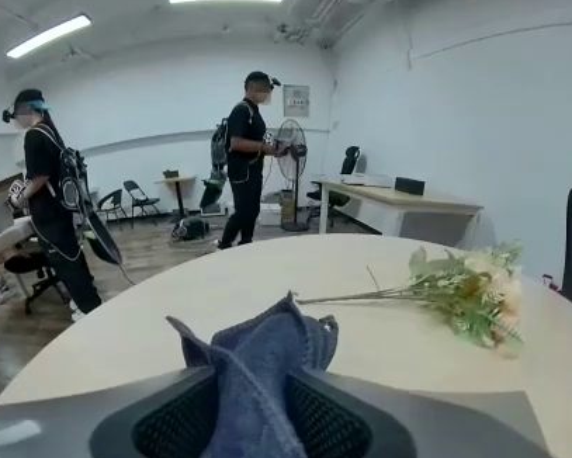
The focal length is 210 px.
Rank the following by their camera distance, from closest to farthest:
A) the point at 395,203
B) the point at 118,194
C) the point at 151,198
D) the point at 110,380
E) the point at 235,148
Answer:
the point at 110,380
the point at 395,203
the point at 235,148
the point at 118,194
the point at 151,198

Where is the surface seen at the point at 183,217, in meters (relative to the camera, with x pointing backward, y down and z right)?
(-3.583, -0.256, -1.845)

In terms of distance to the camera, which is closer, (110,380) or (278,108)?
(110,380)

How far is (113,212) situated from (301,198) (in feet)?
11.76

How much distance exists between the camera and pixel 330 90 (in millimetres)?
3708

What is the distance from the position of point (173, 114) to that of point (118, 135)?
1059 millimetres

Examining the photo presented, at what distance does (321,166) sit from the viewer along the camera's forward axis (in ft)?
13.87

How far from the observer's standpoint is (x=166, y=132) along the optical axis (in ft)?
10.63

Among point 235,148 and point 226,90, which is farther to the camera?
point 226,90

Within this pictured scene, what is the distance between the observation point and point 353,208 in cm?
352.4

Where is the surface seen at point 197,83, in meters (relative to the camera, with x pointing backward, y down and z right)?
(-3.106, -2.514, -1.386)

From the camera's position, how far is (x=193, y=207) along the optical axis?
378.1cm

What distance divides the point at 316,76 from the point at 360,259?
4.25 meters

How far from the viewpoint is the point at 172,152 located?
11.104ft

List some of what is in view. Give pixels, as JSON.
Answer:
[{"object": "cloth", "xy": [257, 388]}]

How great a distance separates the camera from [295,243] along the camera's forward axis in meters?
0.51

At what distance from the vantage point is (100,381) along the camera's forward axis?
12.9 cm

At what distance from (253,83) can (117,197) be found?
2919 mm
